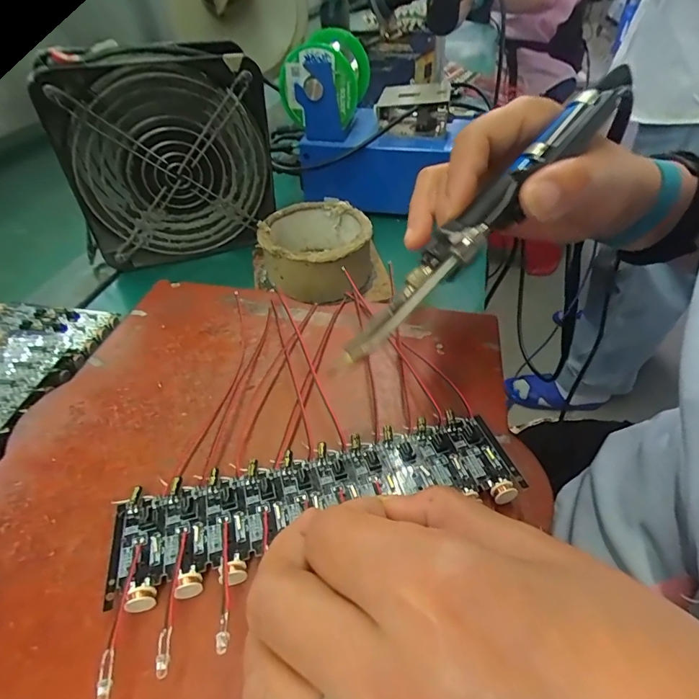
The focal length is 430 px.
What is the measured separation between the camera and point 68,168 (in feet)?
1.001

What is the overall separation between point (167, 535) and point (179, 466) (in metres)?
0.034

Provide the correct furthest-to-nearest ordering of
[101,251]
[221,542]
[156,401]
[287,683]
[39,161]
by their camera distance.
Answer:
[39,161] → [101,251] → [156,401] → [221,542] → [287,683]

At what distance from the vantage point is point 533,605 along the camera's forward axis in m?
0.092

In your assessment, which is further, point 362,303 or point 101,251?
point 101,251

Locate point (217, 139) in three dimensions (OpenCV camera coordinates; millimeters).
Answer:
(-100, -159, 326)

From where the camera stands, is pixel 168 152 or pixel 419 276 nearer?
pixel 419 276

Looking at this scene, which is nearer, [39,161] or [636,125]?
[39,161]

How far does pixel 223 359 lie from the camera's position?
0.801 ft

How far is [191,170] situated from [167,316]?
0.135 meters

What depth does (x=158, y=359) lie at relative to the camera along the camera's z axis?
0.801 feet

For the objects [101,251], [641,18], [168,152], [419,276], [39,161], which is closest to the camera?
[419,276]

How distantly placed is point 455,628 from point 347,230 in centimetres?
32.5

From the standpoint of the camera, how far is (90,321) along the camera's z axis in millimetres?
315

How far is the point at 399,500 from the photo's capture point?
0.153 m

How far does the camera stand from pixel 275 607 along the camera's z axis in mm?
112

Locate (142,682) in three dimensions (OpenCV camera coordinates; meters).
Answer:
(-0.067, 0.107, 0.139)

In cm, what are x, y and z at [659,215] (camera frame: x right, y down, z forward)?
(19.2, -8.3, 26.7)

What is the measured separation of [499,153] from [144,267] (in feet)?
0.989

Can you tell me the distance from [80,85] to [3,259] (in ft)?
0.742

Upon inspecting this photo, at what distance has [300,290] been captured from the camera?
1.069 feet

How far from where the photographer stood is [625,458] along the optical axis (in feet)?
1.058

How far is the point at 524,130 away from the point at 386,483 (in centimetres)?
18.2
